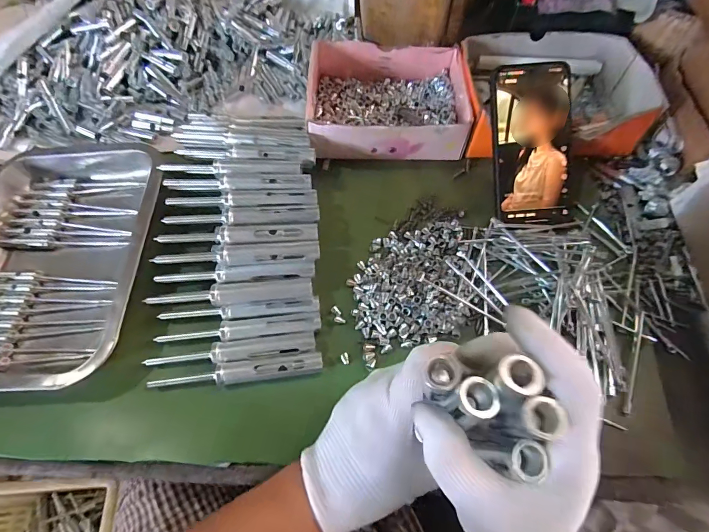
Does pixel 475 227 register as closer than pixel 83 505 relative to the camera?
Yes

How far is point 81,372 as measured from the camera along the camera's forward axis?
300 mm

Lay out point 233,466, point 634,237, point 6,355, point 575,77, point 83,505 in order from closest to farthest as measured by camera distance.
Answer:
point 233,466 < point 6,355 < point 634,237 < point 575,77 < point 83,505

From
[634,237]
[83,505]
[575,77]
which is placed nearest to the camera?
[634,237]

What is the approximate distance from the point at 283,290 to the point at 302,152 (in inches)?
5.74

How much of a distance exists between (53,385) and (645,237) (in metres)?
0.545

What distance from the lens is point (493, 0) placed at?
1.808ft

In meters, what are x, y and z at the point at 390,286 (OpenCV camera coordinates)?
(0.034, 0.020, 0.358)

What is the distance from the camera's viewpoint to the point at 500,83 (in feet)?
1.217

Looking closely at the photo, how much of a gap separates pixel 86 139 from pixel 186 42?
0.182 meters

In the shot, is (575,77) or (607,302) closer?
(607,302)

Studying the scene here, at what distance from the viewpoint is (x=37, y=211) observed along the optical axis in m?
0.399

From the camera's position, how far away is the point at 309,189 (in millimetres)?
368

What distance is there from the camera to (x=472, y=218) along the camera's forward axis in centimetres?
39.7

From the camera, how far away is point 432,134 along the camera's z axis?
39.4 cm

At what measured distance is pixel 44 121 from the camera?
1.526 ft

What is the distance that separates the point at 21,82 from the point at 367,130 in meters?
0.437

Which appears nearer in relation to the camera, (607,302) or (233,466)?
(233,466)

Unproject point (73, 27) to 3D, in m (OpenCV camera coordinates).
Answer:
(-0.352, -0.299, 0.473)

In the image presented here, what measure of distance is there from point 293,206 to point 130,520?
0.368 m

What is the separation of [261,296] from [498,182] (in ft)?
0.852

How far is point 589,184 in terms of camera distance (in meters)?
0.413

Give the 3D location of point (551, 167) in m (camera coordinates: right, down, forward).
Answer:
(0.198, -0.098, 0.378)
